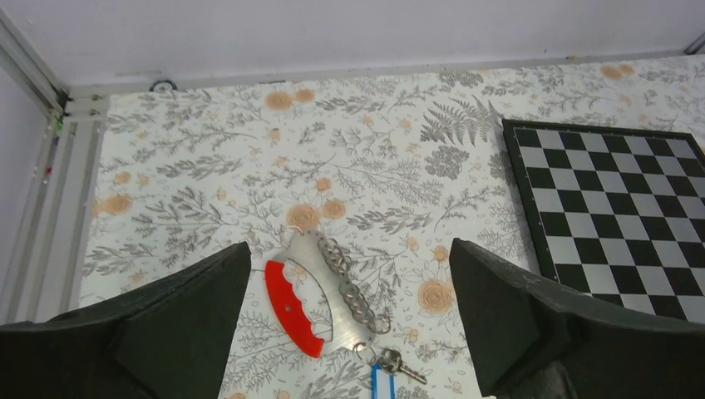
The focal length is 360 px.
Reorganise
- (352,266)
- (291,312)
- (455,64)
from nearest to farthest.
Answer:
(291,312)
(352,266)
(455,64)

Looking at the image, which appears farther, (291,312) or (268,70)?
(268,70)

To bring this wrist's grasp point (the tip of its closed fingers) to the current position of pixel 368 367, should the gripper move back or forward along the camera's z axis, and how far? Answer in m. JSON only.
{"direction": "forward", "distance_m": 0.214}

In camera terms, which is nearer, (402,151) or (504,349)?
(504,349)

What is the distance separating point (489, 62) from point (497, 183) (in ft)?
0.885

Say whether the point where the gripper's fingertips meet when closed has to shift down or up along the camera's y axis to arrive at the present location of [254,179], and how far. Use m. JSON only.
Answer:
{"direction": "up", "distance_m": 0.050}

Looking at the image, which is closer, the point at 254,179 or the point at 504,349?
the point at 504,349

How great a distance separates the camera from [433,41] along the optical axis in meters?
0.589

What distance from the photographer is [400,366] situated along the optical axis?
366 mm

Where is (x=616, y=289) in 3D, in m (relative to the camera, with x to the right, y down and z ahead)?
(0.306, 0.101, 0.413)

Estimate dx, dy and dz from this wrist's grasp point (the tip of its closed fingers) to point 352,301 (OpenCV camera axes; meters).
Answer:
(0.000, 0.089, 0.245)

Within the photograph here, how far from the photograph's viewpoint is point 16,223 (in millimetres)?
425

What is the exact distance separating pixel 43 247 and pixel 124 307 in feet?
1.461

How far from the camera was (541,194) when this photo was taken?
0.471 m

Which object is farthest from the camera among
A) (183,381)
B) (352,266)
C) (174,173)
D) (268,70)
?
(268,70)

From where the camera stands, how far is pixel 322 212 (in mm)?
448

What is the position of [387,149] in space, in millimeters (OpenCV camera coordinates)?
(47, -77, 510)

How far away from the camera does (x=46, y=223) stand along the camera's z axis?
41.5 cm

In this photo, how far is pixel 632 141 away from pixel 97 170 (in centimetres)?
75.6

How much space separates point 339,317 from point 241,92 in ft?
1.181

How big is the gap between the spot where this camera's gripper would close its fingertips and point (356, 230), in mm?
291

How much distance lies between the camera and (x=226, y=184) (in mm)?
454

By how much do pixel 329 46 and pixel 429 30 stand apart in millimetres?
162

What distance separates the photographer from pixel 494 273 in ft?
0.342

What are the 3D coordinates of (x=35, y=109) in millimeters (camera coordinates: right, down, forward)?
(-436, -129, 484)

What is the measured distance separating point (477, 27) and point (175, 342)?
0.639 metres

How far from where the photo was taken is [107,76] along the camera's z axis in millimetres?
521
